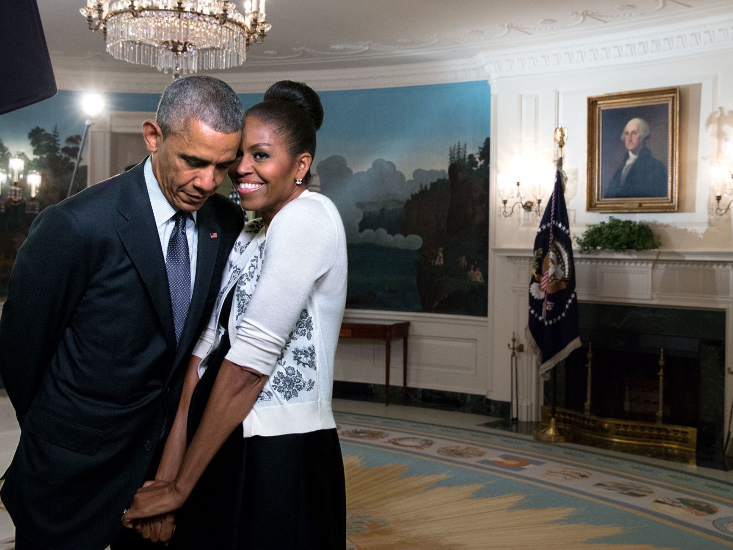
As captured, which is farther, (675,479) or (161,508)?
(675,479)

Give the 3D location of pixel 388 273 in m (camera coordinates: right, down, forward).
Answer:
(0.26, -0.02, 8.60)

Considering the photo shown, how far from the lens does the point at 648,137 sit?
6.81m

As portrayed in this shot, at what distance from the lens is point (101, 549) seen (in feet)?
5.79

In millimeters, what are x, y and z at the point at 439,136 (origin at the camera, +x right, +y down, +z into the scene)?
(807, -1533, 8306)

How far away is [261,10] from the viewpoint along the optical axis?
5096mm

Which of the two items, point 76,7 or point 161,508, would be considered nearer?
point 161,508

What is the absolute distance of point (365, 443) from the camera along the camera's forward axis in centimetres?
635

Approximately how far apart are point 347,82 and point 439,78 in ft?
3.80

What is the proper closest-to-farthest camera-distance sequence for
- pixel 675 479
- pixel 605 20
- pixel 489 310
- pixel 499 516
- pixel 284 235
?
1. pixel 284 235
2. pixel 499 516
3. pixel 675 479
4. pixel 605 20
5. pixel 489 310

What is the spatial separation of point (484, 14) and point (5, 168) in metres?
5.93

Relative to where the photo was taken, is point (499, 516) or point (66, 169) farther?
point (66, 169)

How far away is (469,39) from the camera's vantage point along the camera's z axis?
24.1 ft

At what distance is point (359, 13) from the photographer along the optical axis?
6.72m

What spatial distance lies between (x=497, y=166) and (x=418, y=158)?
40.6 inches

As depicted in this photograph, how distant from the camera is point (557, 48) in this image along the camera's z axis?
23.9 feet

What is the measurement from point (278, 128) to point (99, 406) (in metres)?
0.76

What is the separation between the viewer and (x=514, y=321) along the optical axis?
25.2ft

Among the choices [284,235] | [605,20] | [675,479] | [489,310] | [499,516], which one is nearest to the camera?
[284,235]

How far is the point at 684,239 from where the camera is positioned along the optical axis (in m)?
6.64

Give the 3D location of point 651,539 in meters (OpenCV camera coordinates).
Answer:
(1.62, 1.50, 4.23)

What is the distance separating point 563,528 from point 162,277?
344 cm

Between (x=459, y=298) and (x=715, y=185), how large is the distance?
2.87 m
